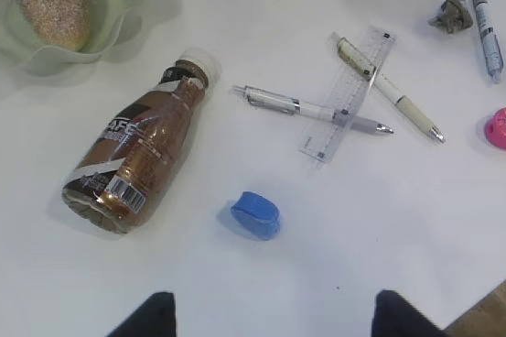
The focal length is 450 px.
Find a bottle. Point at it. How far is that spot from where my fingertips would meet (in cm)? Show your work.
Where the fingertips would meet: pixel (274, 323), depth: about 12.0 cm
Bottle: pixel (115, 188), depth: about 30.9 cm
Forward = object depth - fingertip depth = 30.9 - 12.0 = 18.9 cm
Right of the fingertips: about -10.5 cm
Down from the fingertips: about -4.3 cm
Total distance = sqrt(forward^2 + right^2 + down^2) = sqrt(18.9^2 + (-10.5)^2 + (-4.3)^2) = 22.0 cm
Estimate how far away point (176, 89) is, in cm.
35.9
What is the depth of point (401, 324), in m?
0.097
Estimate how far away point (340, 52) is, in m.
0.433
